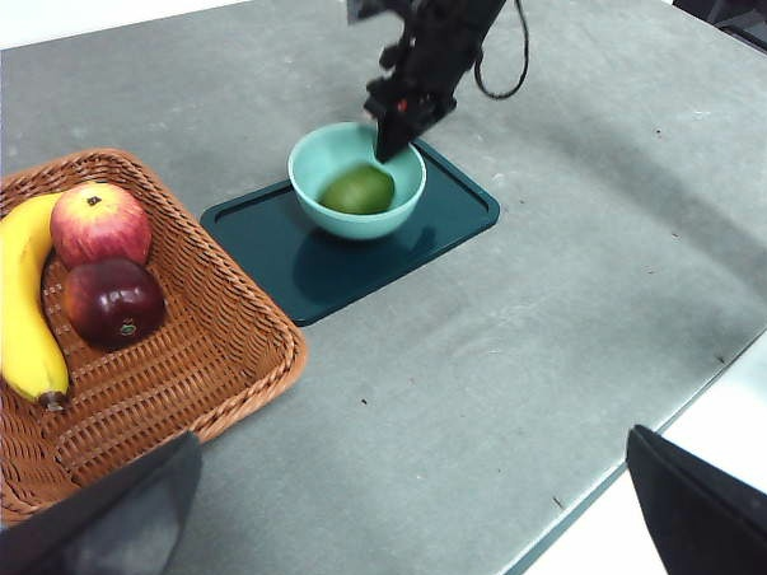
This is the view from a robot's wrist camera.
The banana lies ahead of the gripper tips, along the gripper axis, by 26.3 cm.
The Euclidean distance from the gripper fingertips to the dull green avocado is 42.9 cm.
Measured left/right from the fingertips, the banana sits 26.8 cm to the left.
